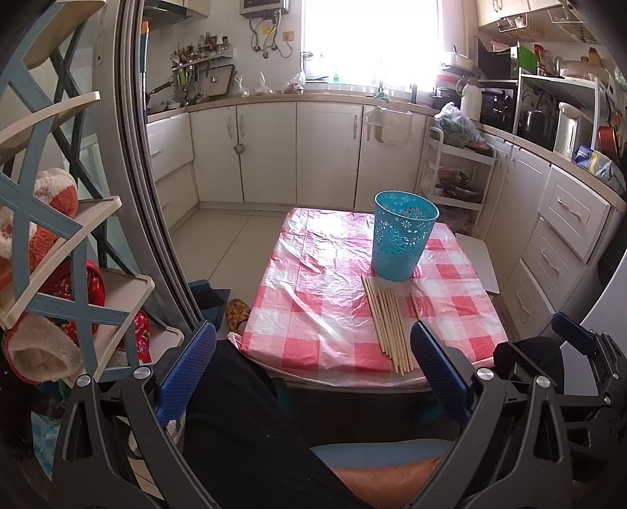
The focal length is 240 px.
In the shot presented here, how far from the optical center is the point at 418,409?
1.899ft

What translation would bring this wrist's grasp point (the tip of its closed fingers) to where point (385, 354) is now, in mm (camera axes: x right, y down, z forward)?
(118, 126, 222)

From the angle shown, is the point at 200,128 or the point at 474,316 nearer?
the point at 474,316

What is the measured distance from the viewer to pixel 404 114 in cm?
100.1

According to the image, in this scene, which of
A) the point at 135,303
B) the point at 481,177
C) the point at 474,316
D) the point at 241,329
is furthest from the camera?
the point at 481,177

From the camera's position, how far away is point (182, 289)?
1.762 feet

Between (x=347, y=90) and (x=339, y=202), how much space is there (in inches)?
37.02

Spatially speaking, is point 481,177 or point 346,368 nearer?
point 346,368

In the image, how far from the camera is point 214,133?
1.307 m

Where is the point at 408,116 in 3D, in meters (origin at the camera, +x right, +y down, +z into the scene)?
(0.487, -0.701, 1.007)

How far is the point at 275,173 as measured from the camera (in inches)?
57.15

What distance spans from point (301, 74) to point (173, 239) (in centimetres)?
140.3

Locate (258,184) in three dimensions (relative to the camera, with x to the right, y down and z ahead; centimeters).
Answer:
(-35.3, -45.8, 151.0)

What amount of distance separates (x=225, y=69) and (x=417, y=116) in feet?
4.848

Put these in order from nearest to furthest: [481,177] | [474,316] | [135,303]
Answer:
[135,303] < [474,316] < [481,177]

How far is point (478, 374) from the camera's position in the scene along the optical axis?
6.2 centimetres

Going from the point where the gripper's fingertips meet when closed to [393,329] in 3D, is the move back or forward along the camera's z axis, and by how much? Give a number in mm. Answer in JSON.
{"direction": "forward", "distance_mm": 262}

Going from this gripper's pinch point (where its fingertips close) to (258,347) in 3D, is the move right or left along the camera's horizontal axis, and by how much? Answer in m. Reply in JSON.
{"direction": "left", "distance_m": 0.084}

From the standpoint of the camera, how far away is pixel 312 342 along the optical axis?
371 mm

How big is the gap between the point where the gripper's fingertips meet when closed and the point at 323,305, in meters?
0.315

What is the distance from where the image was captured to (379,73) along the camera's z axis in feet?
4.570

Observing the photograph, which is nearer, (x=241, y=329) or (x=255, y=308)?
(x=255, y=308)

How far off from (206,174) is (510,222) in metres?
1.847

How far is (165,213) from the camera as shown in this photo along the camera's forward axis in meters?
1.273

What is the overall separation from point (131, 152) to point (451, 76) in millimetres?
1717

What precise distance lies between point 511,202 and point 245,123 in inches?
59.95

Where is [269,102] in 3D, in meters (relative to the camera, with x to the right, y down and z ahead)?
(-0.248, -0.876, 1.180)
